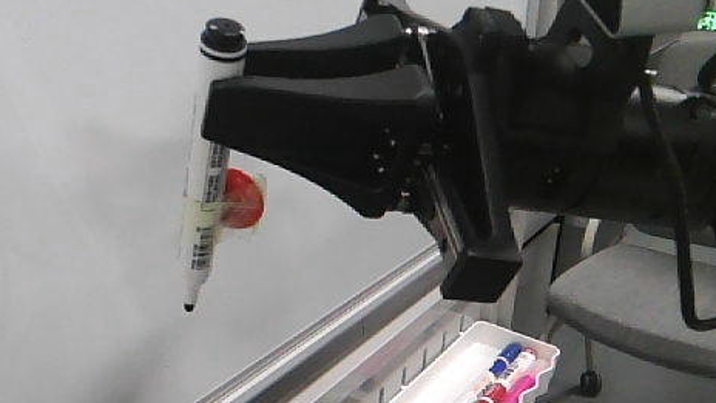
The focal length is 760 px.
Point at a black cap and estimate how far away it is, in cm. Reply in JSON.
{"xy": [222, 36], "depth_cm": 23.8}
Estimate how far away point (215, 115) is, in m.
0.25
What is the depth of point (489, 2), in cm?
59.1
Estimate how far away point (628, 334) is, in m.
1.34
